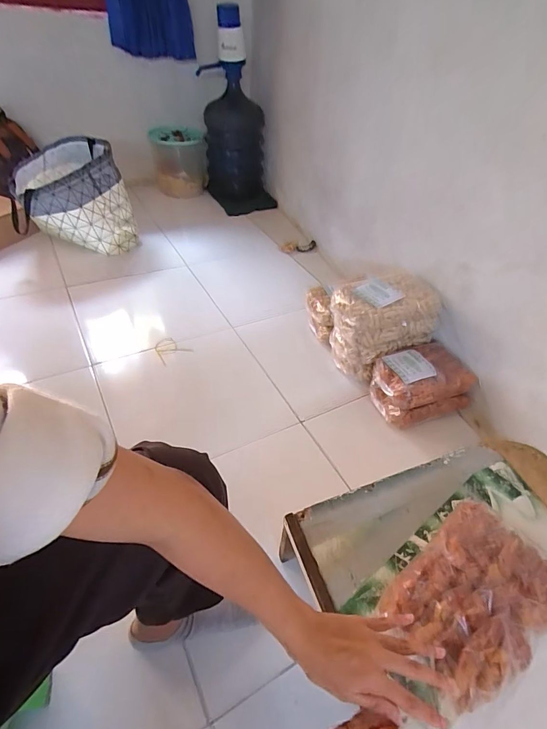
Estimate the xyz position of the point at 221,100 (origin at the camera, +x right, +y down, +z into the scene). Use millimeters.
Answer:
(-198, -1029, 1522)

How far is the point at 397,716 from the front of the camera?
1.132 ft

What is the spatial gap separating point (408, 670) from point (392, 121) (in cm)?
125.2

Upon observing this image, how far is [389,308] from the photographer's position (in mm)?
880

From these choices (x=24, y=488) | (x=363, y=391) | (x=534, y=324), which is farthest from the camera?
(x=363, y=391)

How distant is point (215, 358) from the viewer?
1082mm

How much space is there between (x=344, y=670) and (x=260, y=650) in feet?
0.930

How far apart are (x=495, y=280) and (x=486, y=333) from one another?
118mm

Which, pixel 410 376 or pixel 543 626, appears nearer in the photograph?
pixel 543 626

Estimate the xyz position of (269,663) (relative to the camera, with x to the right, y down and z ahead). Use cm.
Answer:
(-0.6, 46.3, 56.8)

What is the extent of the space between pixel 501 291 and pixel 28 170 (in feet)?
4.911

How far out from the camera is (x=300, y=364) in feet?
4.021

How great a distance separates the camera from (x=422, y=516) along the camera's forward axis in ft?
1.878

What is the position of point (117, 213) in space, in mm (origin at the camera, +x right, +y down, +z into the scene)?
(-547, -529, 1373)

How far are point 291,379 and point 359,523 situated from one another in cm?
69.8

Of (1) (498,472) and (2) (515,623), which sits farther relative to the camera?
(1) (498,472)

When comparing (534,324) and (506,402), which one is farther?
(506,402)

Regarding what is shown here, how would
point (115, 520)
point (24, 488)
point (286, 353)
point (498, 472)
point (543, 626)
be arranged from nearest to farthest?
point (24, 488)
point (115, 520)
point (543, 626)
point (498, 472)
point (286, 353)

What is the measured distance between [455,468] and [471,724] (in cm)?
33.1

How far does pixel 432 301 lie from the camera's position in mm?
948

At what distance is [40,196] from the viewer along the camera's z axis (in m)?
1.204

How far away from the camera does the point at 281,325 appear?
120.4 cm

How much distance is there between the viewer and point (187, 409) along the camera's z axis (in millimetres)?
1033
